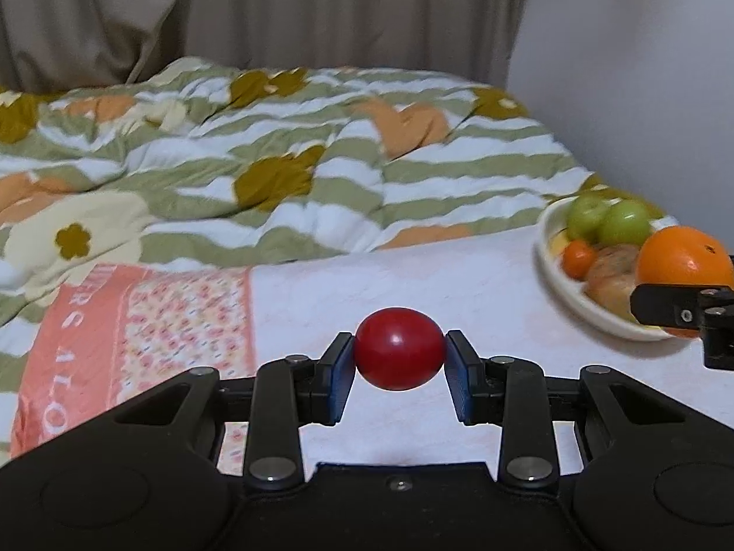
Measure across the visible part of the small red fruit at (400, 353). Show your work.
True size ≈ 2.8 cm
Edge pixels: (400, 307), (400, 391)
Size in pixels = 391 - 307 = 84 px
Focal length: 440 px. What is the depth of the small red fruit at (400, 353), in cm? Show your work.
Distance from the camera = focal length · true size / size in pixels = 440 · 2.8 / 84 = 14.7 cm
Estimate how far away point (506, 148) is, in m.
0.962
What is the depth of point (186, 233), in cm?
63.7
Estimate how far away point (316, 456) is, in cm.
25.3
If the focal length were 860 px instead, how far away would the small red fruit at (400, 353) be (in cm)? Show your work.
Distance from the camera = focal length · true size / size in pixels = 860 · 2.8 / 84 = 28.7 cm
